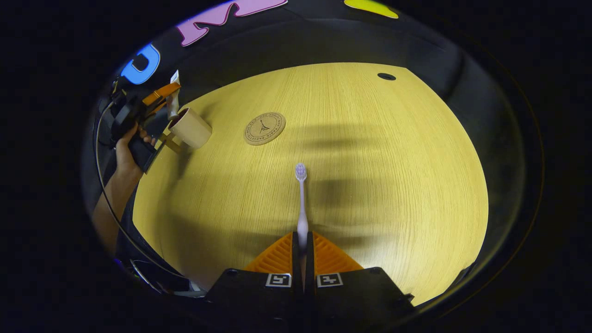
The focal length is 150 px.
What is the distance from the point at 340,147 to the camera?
22.2 centimetres

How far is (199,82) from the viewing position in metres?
0.438

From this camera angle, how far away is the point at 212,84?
1.562ft

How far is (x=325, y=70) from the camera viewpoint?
352 millimetres

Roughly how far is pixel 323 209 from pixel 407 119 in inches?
9.57

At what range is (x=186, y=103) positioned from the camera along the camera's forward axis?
576 mm

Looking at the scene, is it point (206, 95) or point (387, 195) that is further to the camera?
point (206, 95)

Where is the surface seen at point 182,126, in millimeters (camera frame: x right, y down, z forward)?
(-264, -116, 254)

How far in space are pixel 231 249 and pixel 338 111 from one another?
334mm

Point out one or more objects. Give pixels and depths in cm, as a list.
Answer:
- desktop (370, 175): 18.8 cm
- coaster (264, 128): 28.0 cm
- cup (190, 128): 27.5 cm

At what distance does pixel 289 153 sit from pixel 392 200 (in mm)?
176

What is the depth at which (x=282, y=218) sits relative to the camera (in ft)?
0.640

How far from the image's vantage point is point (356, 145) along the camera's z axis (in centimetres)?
21.5

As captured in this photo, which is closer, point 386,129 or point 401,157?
point 401,157

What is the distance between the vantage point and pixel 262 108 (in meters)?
0.326

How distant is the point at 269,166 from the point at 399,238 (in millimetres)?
230

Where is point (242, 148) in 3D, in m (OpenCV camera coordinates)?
(-0.107, -0.050, 0.279)

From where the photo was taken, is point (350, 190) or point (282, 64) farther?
point (282, 64)
